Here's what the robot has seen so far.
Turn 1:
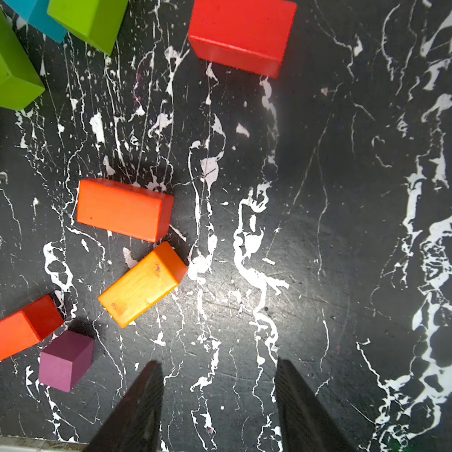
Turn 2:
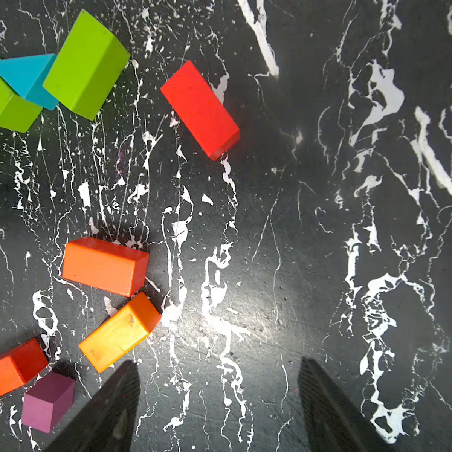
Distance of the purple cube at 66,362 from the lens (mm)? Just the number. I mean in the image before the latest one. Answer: 207
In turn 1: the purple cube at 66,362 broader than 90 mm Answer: No
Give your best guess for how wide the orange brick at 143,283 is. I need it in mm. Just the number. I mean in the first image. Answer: 29
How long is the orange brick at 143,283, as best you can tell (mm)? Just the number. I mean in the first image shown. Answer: 65
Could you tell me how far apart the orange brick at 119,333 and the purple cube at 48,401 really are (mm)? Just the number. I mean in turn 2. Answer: 98
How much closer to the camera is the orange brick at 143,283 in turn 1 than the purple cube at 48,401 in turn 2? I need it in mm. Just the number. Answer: 42
